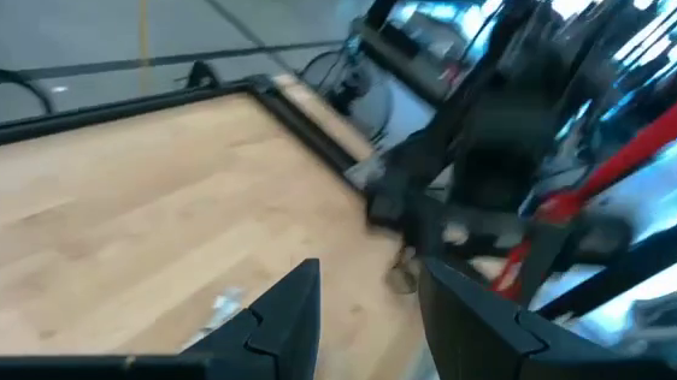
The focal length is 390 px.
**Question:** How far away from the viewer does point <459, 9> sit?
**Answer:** About 119.3 cm

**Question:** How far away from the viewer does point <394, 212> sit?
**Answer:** About 30.4 cm

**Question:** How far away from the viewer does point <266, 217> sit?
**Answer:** About 61.9 cm

